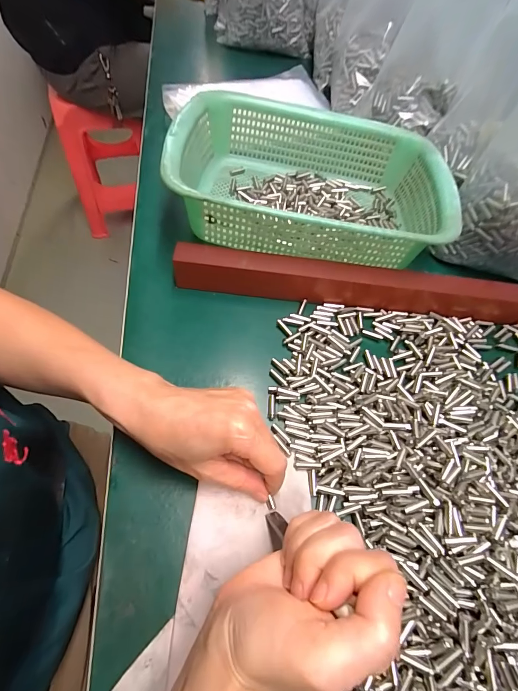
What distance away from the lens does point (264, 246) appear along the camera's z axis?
36.3 centimetres

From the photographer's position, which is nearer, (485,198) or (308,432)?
(308,432)

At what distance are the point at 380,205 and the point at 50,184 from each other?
140.8 centimetres

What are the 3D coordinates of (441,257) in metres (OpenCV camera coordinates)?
(0.221, -0.103, 0.413)

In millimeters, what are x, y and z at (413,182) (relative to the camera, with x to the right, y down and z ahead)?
(192, -199, 431)

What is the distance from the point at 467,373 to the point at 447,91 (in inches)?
14.63

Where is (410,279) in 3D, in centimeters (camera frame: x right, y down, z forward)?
(15.3, -6.4, 34.3)

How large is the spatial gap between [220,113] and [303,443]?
39.8 cm

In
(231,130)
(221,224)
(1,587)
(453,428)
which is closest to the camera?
(1,587)

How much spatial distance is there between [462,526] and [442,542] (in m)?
0.02

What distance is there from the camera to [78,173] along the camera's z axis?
1319mm

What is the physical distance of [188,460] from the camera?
8.64 inches

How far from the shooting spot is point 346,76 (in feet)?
1.83

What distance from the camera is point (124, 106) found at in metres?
1.13

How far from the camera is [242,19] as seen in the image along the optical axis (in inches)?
26.06

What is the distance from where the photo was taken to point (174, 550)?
0.23 m

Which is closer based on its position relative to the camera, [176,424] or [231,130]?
[176,424]

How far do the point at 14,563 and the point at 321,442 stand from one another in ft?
0.69

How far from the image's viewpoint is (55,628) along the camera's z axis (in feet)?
0.94

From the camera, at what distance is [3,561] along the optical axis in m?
0.18

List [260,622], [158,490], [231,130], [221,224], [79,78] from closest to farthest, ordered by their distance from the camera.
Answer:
[260,622] → [158,490] → [221,224] → [231,130] → [79,78]

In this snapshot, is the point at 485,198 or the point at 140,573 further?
the point at 485,198

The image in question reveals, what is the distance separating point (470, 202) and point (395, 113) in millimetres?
184
